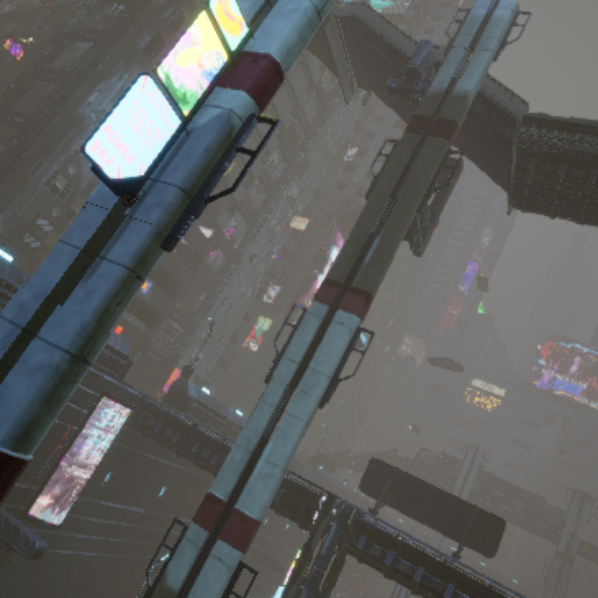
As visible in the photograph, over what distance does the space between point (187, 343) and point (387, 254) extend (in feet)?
104

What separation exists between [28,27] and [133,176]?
139 ft

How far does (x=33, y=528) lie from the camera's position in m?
26.6

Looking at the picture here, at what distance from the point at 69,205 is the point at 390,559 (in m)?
28.8

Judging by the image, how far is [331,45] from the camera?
31.8 metres

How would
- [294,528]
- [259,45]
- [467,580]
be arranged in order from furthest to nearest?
[294,528], [467,580], [259,45]

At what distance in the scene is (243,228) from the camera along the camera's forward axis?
177 feet

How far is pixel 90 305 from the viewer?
9.43 metres

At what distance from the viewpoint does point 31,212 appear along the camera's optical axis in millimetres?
33321

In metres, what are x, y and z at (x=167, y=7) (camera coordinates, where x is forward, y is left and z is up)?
(37.57, 9.19, 20.68)

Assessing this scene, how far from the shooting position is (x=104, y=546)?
31.4m

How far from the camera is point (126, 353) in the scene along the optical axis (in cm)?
2890

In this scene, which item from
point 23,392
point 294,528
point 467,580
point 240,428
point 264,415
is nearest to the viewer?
point 23,392

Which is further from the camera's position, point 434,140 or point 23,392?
point 434,140

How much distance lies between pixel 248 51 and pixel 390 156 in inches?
514

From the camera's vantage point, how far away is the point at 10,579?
2649 cm

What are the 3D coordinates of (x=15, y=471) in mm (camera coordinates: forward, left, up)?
(8805, 4594, -2802)

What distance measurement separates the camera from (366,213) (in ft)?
71.9

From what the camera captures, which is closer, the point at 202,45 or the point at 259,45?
the point at 202,45

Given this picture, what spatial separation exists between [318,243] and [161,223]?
5618cm

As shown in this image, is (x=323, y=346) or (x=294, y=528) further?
(x=294, y=528)

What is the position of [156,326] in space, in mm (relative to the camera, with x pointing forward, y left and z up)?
(47812, 12672, -2490)

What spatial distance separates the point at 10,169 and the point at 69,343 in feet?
94.5
